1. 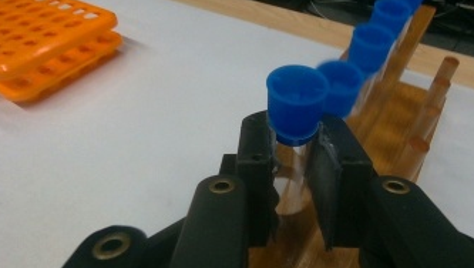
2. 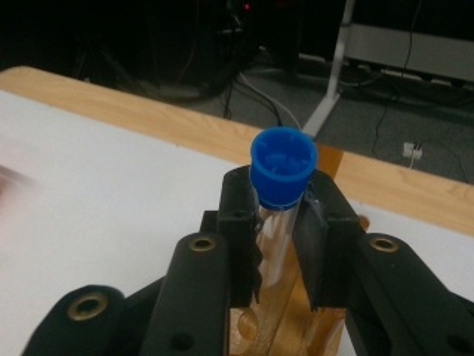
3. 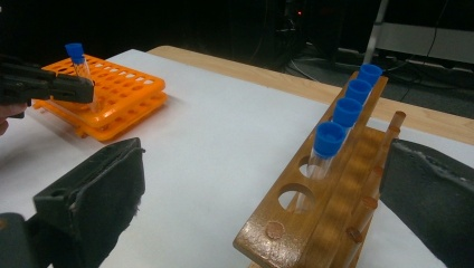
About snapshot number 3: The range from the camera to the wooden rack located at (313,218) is 0.140 metres.
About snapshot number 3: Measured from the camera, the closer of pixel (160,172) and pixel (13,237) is pixel (13,237).
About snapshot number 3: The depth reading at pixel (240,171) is 0.284 metres.
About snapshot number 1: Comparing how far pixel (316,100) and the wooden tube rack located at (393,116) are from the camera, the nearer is pixel (316,100).
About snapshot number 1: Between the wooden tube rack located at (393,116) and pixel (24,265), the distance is 0.270 metres.
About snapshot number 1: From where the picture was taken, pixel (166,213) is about 0.212 metres away.
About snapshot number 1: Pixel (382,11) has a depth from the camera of 0.129 metres.
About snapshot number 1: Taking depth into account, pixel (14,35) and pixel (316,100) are 0.341 metres apart.
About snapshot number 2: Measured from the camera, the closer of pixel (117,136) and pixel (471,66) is pixel (117,136).
